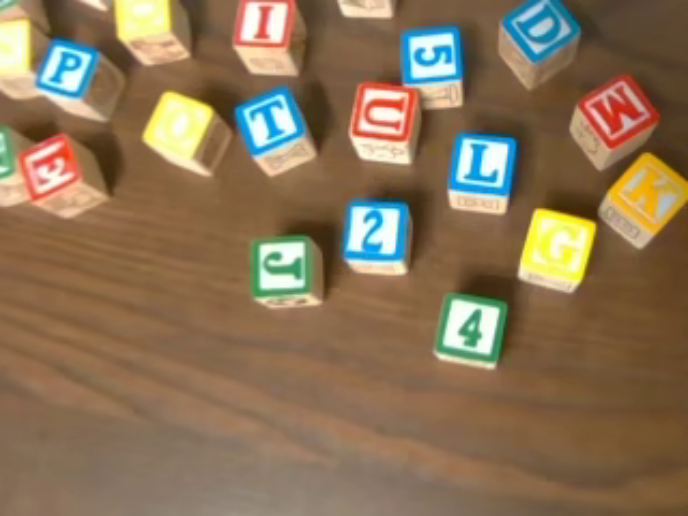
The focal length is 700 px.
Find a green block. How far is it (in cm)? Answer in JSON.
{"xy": [474, 314], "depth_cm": 33.2}
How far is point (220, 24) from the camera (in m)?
0.404
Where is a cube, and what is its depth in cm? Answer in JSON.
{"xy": [271, 125], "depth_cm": 35.8}
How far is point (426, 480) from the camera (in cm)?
35.2
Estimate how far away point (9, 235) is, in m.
0.397
